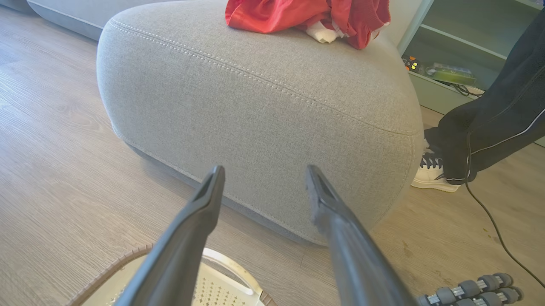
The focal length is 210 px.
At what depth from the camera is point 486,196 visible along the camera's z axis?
77.8 centimetres

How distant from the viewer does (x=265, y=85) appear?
26.2 cm

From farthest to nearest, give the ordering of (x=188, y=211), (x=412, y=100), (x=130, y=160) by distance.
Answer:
(x=130, y=160)
(x=412, y=100)
(x=188, y=211)

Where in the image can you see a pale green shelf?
(460, 42)

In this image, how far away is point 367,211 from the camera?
28.8 cm

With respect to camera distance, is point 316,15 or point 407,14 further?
point 407,14

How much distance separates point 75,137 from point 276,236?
59.7 centimetres

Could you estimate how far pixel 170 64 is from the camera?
29.2 cm

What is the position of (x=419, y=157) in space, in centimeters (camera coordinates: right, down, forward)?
(19.6, 1.3, 27.0)

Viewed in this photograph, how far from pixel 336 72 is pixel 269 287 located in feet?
1.296

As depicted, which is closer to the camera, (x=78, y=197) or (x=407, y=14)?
(x=78, y=197)

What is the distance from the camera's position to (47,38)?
3.000 feet

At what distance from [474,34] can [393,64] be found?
134.1 cm

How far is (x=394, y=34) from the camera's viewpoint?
133.0 cm

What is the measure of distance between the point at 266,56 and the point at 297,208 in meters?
0.224

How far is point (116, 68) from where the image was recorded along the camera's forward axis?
32.7 cm

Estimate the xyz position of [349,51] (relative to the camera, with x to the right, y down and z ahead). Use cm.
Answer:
(13.1, -15.9, 34.2)

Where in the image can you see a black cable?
[490,212]

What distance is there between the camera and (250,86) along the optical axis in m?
0.266
